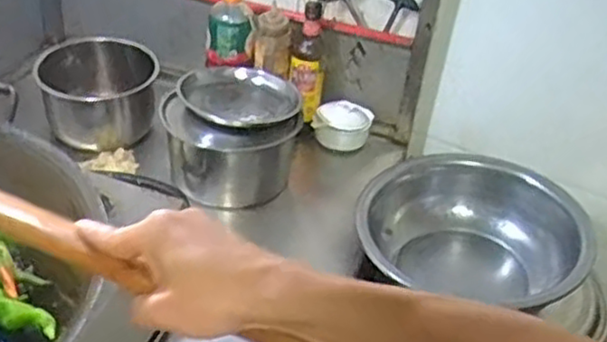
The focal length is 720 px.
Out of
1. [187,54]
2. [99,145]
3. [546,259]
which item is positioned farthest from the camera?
[187,54]

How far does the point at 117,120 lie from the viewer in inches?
50.45

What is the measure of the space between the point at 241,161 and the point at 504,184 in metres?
0.444

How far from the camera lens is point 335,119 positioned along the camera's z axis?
132.4 cm

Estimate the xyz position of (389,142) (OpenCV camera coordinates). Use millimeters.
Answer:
(167, -55, 1407)

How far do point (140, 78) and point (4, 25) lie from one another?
0.345m

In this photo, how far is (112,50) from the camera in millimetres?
1311

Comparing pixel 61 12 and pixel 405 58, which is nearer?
pixel 405 58

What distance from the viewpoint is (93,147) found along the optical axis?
1.277 meters

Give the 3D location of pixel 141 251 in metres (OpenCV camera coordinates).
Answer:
(-0.104, 0.052, 0.457)

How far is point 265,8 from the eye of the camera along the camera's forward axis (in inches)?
51.88

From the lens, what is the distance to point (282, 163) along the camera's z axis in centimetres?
126.4

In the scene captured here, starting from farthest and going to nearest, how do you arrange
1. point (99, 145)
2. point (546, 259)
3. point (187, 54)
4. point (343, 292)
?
1. point (187, 54)
2. point (99, 145)
3. point (546, 259)
4. point (343, 292)

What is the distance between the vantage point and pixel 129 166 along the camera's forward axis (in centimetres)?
123.6

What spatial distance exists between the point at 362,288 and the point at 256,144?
2.506 feet

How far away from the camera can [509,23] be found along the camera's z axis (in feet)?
4.506

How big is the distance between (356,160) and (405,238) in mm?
234

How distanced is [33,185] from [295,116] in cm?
46.9

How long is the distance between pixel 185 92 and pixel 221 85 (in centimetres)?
7.9

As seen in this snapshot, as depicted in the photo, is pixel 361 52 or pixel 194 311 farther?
pixel 361 52

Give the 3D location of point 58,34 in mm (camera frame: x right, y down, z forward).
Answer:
(-541, -300, 1566)

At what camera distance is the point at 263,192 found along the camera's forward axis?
4.100ft
